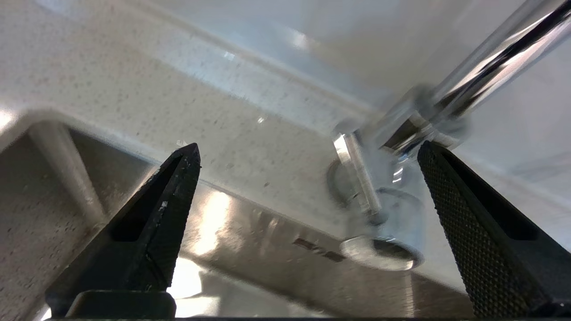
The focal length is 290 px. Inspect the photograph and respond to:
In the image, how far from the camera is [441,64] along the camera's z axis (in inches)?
8.28

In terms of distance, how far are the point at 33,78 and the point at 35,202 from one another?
0.11 meters

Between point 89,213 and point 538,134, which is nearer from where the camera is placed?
point 538,134

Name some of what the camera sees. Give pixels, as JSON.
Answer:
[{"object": "thin side lever", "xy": [358, 179]}]

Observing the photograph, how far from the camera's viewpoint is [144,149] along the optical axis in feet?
0.74

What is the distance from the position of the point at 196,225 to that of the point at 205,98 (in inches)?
4.99

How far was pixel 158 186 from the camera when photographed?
0.09 m

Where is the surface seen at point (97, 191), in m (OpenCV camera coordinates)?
(-0.192, 0.029, 0.293)

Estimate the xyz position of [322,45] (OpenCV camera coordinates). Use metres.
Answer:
(0.028, -0.090, 0.219)

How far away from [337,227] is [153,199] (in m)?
0.19

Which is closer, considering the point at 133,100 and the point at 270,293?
the point at 133,100

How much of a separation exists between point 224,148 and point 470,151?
231 mm

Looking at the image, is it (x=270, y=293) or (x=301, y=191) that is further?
(x=270, y=293)

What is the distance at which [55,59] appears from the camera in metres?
0.24

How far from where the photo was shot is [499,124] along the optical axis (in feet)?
0.79

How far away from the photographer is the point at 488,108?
23.1 cm

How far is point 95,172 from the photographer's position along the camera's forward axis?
10.26 inches

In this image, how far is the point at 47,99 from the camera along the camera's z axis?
0.714 ft
